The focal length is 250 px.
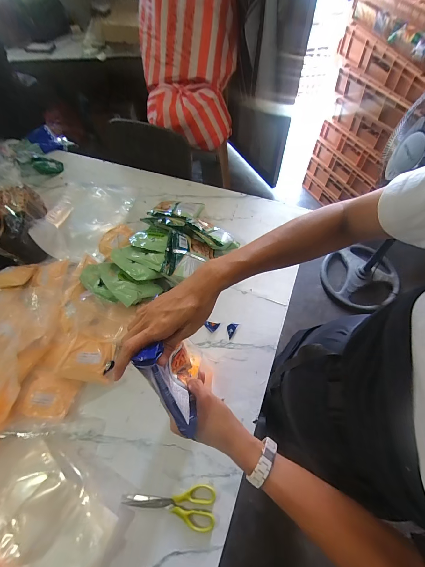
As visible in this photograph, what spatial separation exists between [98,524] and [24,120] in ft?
4.759

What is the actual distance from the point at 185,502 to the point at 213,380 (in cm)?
23.3

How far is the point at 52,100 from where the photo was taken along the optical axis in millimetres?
1392

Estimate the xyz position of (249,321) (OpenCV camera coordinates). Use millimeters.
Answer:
(98, 101, 671)

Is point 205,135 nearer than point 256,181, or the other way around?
point 205,135

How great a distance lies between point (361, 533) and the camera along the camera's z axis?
0.244m

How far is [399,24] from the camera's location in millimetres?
935

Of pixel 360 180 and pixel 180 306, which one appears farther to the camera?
pixel 360 180

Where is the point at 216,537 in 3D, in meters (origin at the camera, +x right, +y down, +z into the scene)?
(0.007, 0.469, 0.469)

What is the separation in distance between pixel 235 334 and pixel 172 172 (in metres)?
1.932

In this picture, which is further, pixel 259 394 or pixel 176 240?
pixel 176 240

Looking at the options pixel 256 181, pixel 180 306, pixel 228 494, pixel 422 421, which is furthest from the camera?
pixel 256 181

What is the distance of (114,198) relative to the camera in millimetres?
867

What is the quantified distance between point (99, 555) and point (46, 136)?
1387 mm

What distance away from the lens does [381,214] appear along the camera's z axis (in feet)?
0.903

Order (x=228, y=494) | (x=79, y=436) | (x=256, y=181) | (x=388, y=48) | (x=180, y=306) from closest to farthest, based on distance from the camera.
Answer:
(x=180, y=306) < (x=228, y=494) < (x=79, y=436) < (x=388, y=48) < (x=256, y=181)

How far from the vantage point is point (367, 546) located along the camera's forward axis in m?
0.236

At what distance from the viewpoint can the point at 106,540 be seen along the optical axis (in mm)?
470

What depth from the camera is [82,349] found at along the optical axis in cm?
60.8

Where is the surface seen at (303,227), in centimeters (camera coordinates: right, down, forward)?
(12.0, -7.4, 33.4)

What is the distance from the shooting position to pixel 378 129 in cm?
115.2

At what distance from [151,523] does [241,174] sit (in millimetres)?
2049

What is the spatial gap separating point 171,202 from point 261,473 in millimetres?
752
